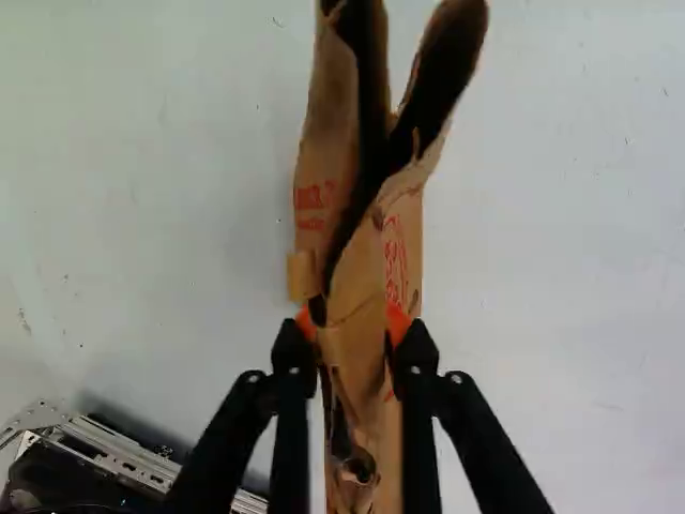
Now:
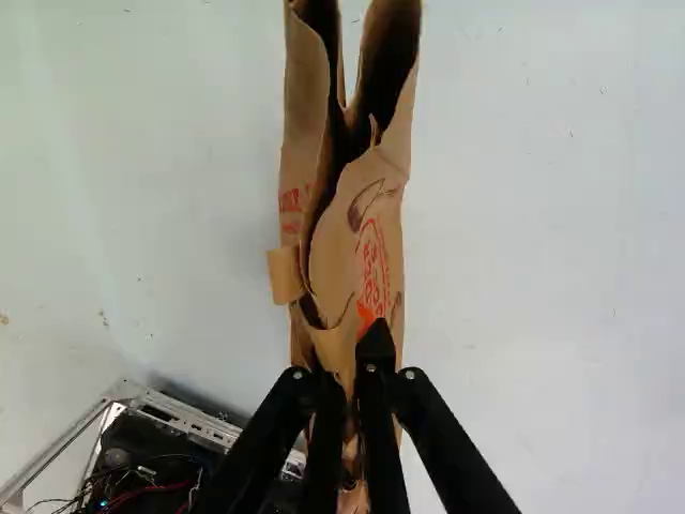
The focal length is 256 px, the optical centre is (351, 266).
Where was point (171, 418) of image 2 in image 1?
[98, 453]
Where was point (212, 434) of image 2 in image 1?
[148, 476]
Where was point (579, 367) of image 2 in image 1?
[596, 419]
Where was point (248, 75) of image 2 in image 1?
[220, 16]
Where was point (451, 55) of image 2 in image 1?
[494, 19]
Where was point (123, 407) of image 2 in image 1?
[37, 437]
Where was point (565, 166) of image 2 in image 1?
[618, 182]
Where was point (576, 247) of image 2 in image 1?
[615, 282]
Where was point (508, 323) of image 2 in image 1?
[524, 366]
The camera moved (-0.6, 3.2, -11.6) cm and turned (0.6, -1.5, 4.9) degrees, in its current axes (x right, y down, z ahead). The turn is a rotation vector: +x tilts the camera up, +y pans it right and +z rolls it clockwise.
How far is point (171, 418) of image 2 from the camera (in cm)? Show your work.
Match in image 1: (98, 453)
Lens distortion: too large to triangulate
Depth by eye ≈ 53.1 cm
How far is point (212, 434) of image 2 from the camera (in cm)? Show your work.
Match in image 1: (148, 476)
Lens distortion: too large to triangulate
Depth by eye ≈ 55.0 cm
